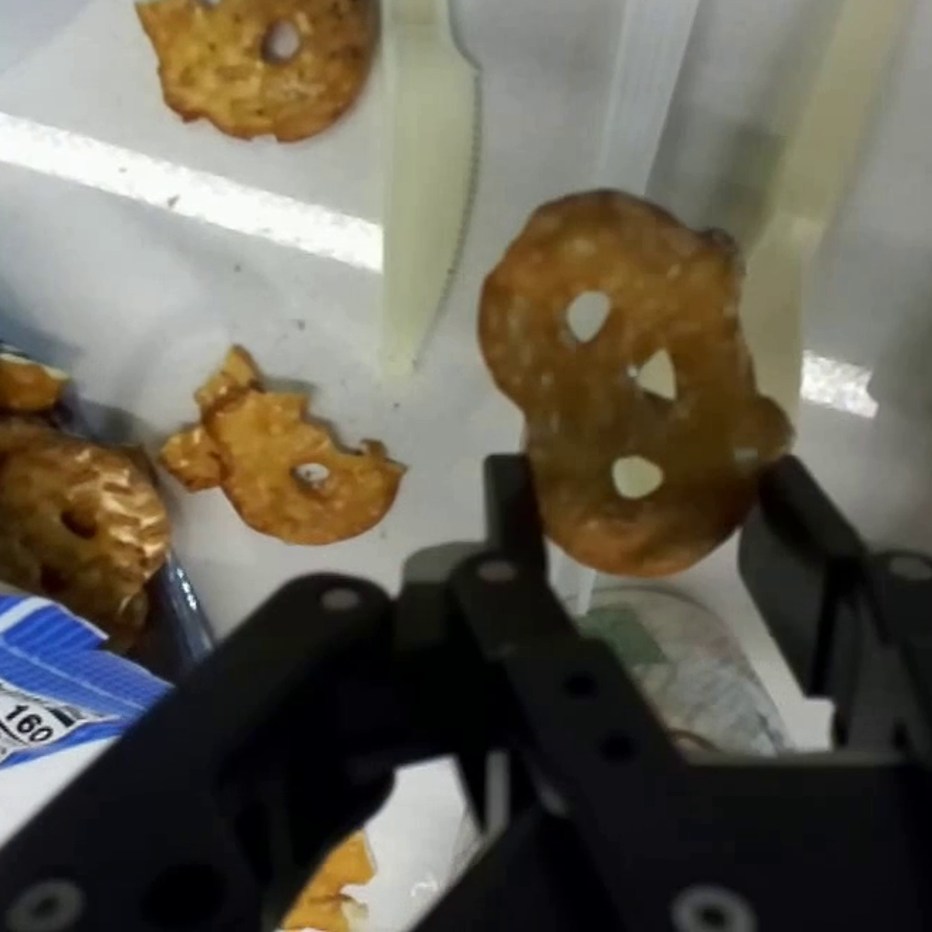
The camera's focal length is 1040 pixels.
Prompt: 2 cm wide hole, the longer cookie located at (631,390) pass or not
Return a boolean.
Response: false

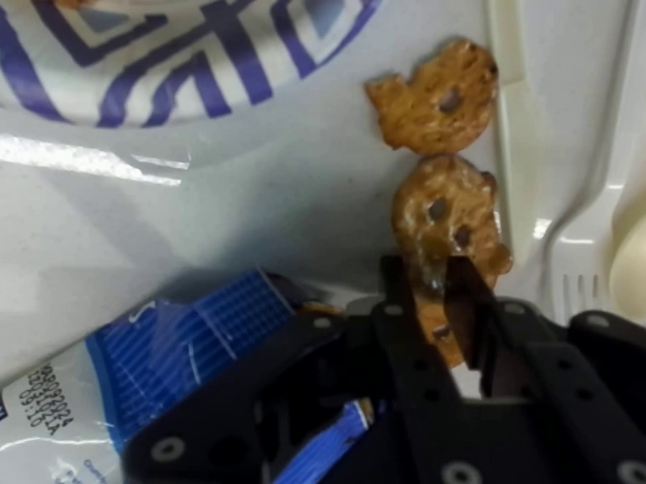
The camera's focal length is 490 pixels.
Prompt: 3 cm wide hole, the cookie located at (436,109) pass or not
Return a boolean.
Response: false

